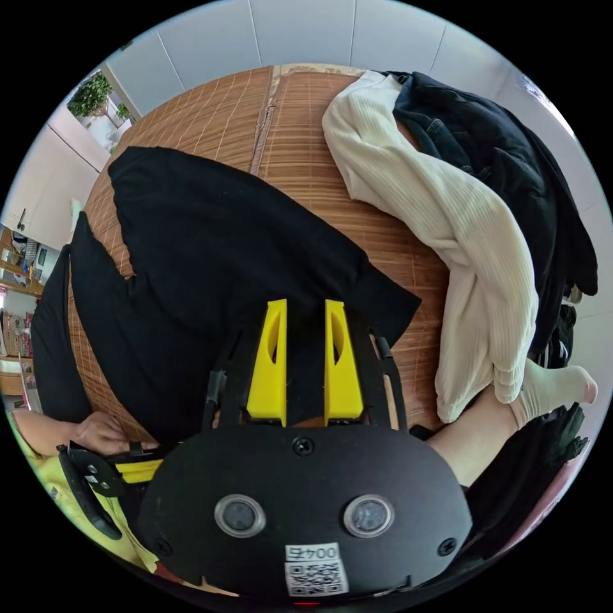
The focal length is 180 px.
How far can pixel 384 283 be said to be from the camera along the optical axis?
0.747 feet

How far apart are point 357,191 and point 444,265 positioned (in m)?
0.192

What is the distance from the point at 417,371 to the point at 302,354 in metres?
0.183

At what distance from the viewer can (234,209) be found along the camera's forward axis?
0.239m

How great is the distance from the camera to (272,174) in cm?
25.9

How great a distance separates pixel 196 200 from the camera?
0.804 feet

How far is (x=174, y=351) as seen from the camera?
228mm

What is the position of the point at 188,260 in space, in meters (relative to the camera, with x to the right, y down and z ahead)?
(-0.188, -0.082, 0.237)

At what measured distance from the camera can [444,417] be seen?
0.210m

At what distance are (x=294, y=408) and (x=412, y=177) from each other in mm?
340

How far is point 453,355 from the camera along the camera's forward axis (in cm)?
20.1

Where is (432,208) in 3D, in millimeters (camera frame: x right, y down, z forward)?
(163, -136, 177)

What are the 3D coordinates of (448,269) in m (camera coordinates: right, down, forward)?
(0.245, -0.074, 0.251)

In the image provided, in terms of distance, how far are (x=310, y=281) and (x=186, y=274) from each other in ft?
0.630

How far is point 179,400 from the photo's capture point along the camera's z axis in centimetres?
22.2

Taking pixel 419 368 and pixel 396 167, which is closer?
pixel 396 167

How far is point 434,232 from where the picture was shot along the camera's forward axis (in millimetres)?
198

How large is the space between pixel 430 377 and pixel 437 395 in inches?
1.59

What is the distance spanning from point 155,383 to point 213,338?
0.159m

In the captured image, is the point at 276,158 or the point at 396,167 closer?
the point at 396,167
